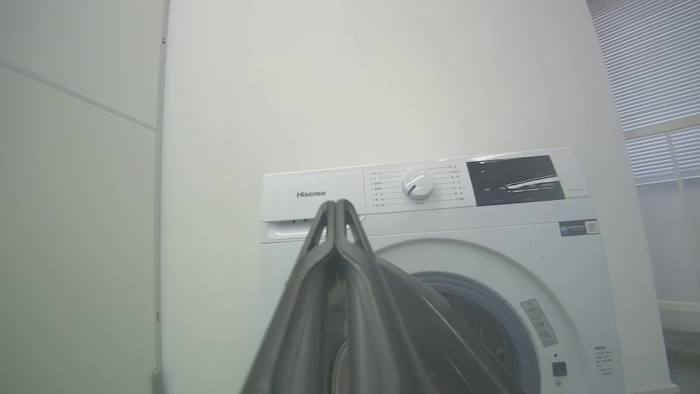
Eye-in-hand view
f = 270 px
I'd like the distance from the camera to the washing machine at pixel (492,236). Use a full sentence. The distance between the lens and the washing machine at pixel (492,236) is 457 millimeters.
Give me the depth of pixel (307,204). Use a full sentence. Pixel (307,204) appears at a camera distance of 495 millimeters.
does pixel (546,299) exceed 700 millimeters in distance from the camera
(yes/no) No
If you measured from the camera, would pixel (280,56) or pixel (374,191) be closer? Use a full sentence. Of pixel (280,56) and pixel (374,191), the lower depth value goes to pixel (374,191).
